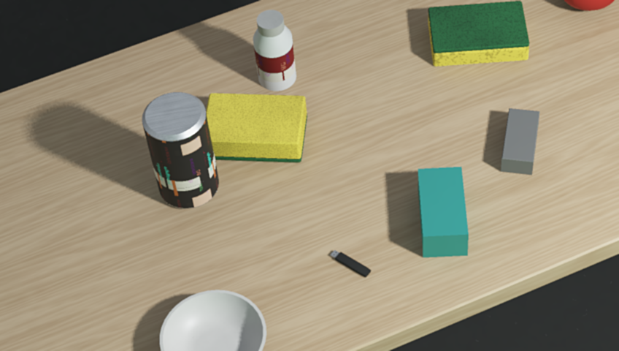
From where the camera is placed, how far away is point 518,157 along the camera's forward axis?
1451 millimetres

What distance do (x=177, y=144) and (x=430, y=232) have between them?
0.272m

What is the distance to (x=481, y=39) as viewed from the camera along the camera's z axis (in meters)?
1.556

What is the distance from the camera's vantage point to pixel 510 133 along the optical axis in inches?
57.97

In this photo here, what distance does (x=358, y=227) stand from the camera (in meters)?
1.437

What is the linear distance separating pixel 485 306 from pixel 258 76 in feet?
1.267

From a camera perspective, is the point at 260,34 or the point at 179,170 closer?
the point at 179,170

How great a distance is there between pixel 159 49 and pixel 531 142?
1.510ft

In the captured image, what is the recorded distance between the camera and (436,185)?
1418 mm

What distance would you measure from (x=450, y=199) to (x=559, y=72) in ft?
0.817

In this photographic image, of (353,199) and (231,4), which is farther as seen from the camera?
(231,4)

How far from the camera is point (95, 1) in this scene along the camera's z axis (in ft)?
9.475

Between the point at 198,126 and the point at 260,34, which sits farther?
the point at 260,34

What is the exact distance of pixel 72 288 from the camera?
1.413m

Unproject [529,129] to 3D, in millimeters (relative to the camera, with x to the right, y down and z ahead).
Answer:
(239, -49, 1474)

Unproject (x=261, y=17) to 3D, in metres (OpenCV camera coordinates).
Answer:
(-0.053, -0.175, 1.509)

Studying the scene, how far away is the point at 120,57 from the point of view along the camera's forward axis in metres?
1.616
